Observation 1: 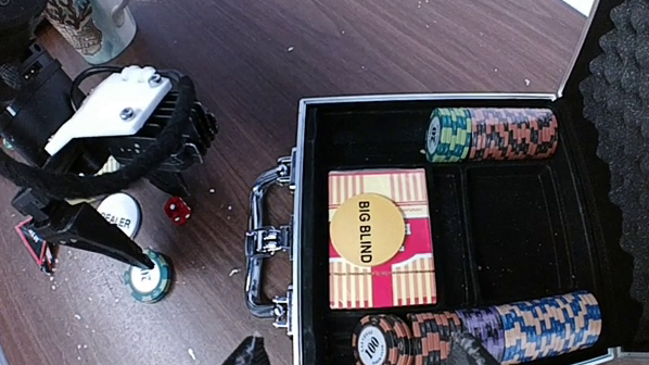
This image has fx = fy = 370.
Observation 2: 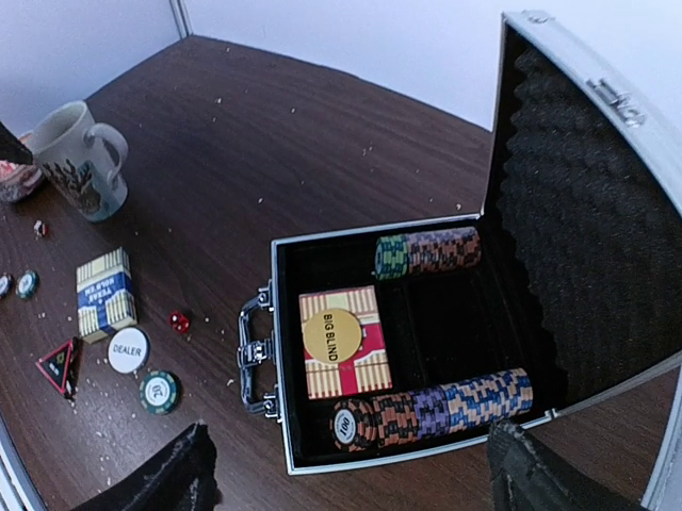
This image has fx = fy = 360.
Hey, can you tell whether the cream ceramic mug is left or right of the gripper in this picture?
left
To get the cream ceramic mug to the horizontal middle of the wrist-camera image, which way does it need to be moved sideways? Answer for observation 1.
right
